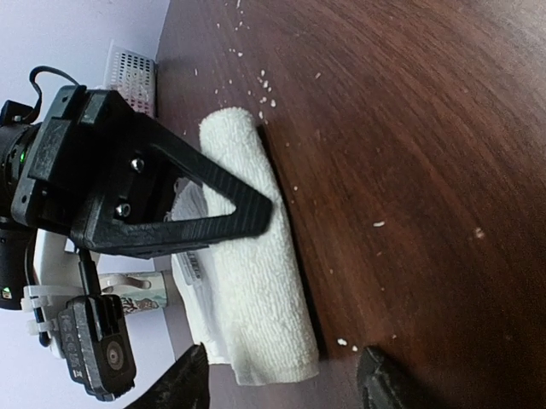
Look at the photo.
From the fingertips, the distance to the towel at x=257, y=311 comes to 2.6 centimeters.
